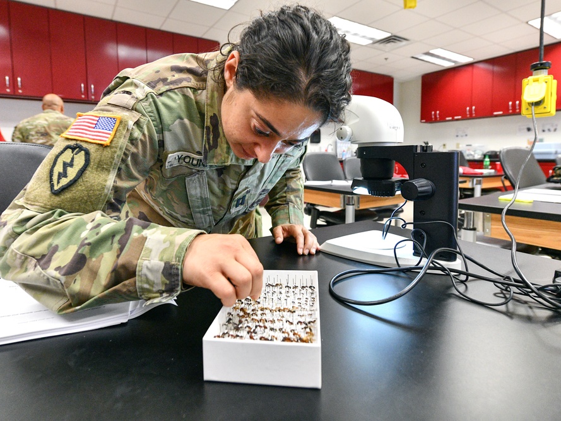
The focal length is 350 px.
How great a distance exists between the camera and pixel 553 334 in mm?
465

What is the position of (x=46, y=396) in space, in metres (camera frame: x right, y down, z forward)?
(-0.23, 0.18, 0.35)

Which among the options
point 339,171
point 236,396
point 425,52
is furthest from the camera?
point 425,52

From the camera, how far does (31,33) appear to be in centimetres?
403

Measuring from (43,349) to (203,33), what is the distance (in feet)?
17.3

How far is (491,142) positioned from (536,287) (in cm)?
716

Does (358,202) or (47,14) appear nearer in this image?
(358,202)

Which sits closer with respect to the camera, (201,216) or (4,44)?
(201,216)

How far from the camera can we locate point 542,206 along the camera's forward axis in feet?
4.24

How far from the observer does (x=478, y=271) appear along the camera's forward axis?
706 millimetres

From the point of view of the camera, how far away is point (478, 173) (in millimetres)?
3353

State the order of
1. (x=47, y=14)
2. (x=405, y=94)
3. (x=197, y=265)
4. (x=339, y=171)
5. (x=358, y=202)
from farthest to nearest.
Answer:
(x=405, y=94)
(x=47, y=14)
(x=339, y=171)
(x=358, y=202)
(x=197, y=265)

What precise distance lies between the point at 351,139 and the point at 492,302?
409 mm

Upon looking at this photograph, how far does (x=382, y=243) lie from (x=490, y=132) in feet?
23.2

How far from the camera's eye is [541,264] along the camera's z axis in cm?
73

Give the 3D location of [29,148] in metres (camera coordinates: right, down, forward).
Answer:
(-0.63, -0.16, 0.88)

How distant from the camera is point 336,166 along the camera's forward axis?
10.9ft

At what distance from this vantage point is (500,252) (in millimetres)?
818

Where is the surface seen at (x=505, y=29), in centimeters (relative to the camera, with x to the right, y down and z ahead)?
(305, -246, 477)

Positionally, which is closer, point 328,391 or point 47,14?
point 328,391

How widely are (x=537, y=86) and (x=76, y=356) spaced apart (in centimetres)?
117

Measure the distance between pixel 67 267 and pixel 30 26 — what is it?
192 inches

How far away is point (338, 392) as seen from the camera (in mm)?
349
